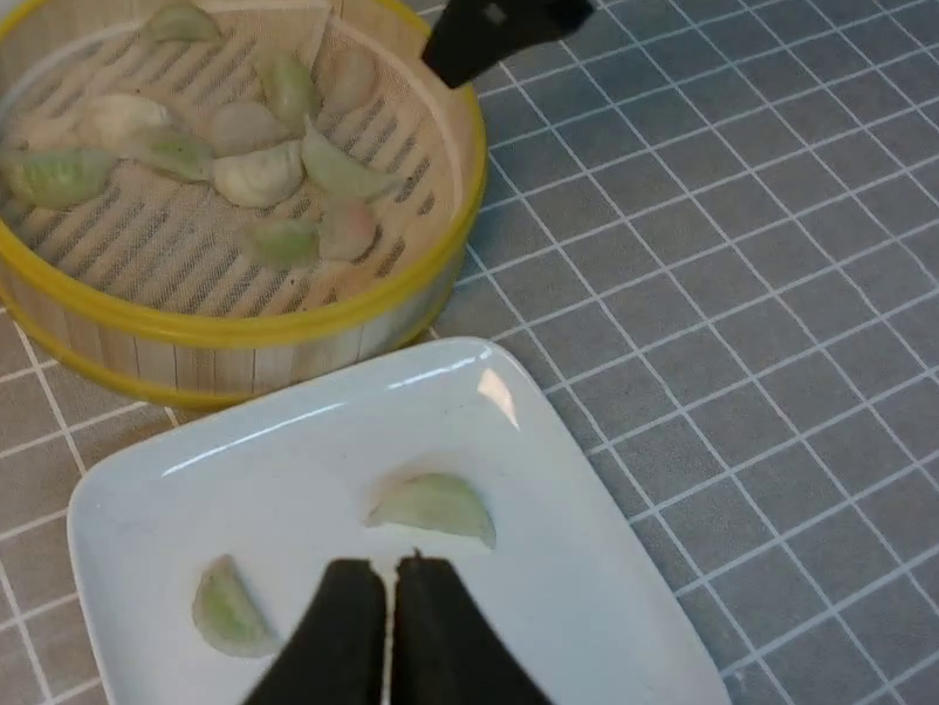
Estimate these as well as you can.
Going by the picture, should the pale green dumpling @ column 232, row 625 be shifted right or left to make it less off-centre?
Right.
Is the pale green dumpling @ column 232, row 625 more or less of a hazard to an arm working on the right side of the view than to one on the left?
Less.
